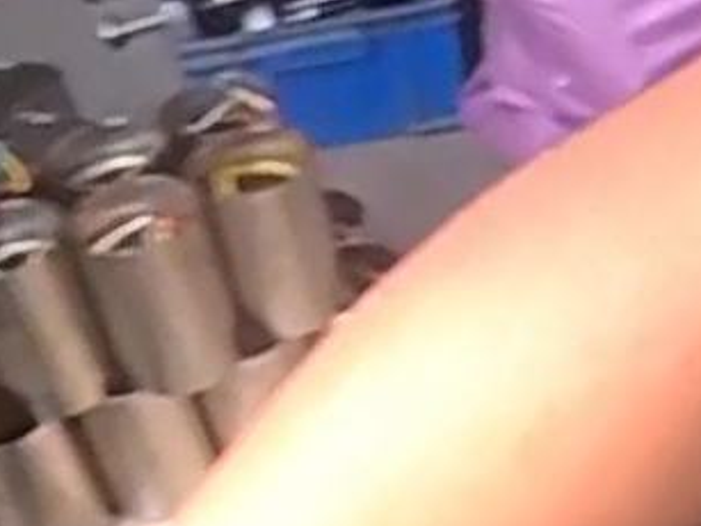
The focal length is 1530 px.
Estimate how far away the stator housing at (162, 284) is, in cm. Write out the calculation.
Edge pixels: (118, 180), (195, 393)
Real size ≈ 16.7 cm
Size in the image = √((195 - 118)² + (393 - 180)²) = 226 px
Depth = focal length · real size / size in the image = 1530 · 16.7 / 226 = 113.1 cm
